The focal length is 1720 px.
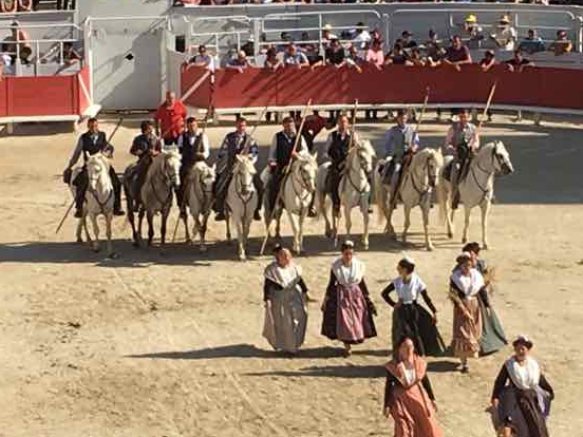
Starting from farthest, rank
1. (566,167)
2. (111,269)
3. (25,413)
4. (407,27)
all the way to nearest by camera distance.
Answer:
(407,27), (566,167), (111,269), (25,413)

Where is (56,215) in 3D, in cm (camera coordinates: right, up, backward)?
(-353, 4, -2579)

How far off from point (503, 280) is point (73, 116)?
13.2 metres

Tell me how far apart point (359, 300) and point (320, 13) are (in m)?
16.9

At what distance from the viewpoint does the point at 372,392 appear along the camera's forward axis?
702 inches

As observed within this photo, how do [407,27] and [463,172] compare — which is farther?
[407,27]

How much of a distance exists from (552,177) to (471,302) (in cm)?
1075

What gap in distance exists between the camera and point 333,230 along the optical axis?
78.8 feet

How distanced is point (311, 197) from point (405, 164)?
4.61 feet

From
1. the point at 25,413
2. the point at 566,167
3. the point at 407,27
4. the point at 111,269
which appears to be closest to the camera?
the point at 25,413

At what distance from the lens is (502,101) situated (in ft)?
110

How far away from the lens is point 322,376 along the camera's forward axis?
18323mm

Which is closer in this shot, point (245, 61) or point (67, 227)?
point (67, 227)

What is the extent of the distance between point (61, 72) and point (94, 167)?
36.3 ft

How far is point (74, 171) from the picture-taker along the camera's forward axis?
78.9 ft

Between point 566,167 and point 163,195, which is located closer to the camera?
point 163,195

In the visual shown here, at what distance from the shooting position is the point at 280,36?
3473 cm

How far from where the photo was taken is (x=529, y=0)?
116 feet

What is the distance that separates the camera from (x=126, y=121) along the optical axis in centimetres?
3357

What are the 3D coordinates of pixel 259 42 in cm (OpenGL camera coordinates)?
(-64, 351, -3423)

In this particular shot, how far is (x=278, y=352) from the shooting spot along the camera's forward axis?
751 inches

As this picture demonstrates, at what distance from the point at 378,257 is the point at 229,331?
151 inches

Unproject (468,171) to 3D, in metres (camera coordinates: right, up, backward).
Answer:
(2.43, 0.65, -23.58)
